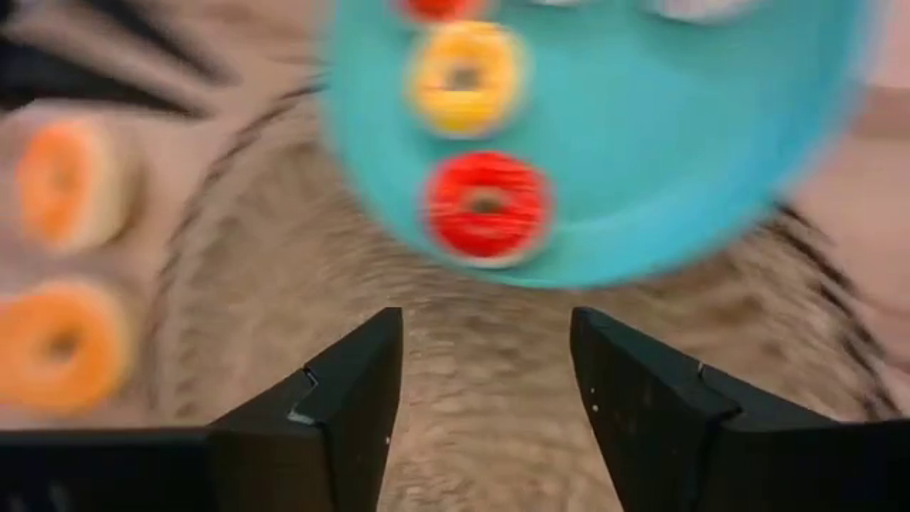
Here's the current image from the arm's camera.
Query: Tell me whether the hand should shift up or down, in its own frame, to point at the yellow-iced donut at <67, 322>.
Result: Down.
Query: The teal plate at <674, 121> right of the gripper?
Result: Yes.
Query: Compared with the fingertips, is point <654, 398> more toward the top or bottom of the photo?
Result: Bottom.
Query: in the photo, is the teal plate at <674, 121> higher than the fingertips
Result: Yes.
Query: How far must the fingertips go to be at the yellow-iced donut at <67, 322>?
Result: Around 29.2 cm.
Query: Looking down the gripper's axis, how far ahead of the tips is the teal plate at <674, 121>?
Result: Around 8.7 cm.
